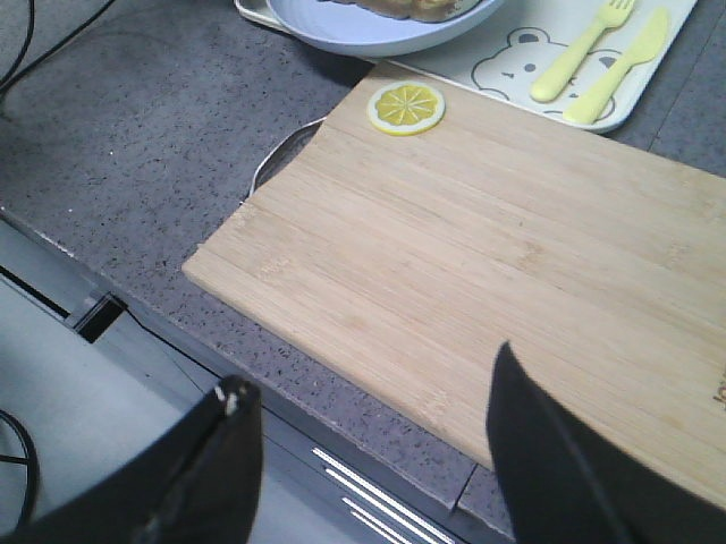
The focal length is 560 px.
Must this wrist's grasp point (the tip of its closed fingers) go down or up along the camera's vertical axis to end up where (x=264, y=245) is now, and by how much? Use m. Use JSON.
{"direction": "up", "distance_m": 0.041}

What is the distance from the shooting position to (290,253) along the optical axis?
1.187ft

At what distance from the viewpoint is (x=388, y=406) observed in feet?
1.026

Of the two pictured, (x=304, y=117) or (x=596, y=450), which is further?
(x=304, y=117)

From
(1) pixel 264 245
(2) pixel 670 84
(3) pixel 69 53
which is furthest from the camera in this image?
(3) pixel 69 53

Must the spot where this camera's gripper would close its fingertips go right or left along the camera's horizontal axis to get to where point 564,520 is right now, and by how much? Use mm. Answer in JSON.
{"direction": "right", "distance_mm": 25}

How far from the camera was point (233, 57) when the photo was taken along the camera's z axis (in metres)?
0.505

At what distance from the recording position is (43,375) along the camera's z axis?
4.191 ft

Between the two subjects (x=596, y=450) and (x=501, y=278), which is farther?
(x=501, y=278)

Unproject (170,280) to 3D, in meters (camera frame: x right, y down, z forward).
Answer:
(-0.127, 0.015, 0.378)

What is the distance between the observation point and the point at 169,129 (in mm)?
461

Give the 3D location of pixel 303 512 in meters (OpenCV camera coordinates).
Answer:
(-0.106, 0.481, 1.064)

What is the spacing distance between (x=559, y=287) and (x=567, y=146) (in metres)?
0.115

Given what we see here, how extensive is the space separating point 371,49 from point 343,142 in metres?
0.080

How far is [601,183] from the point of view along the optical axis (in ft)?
1.212

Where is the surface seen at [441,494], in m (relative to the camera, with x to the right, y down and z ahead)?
(0.042, 0.121, 0.289)

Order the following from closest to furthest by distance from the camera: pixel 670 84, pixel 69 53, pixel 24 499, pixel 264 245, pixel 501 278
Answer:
pixel 501 278
pixel 264 245
pixel 670 84
pixel 69 53
pixel 24 499

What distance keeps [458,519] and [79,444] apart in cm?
111.5

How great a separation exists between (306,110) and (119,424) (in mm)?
995

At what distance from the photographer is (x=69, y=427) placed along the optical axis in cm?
120.4

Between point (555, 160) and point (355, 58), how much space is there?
204 mm

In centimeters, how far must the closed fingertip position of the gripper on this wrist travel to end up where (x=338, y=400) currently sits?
20.9

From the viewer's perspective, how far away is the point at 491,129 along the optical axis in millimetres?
406

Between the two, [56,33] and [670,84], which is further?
[56,33]

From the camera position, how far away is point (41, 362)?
4.257 ft

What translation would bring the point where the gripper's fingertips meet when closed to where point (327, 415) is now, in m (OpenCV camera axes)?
(-0.021, 0.057, 0.200)
